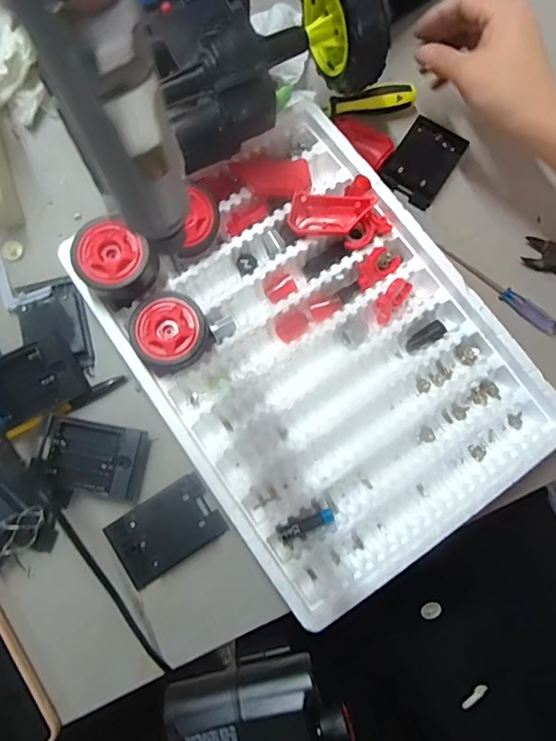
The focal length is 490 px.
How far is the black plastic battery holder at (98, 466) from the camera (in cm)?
38.0
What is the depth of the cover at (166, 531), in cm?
37.2
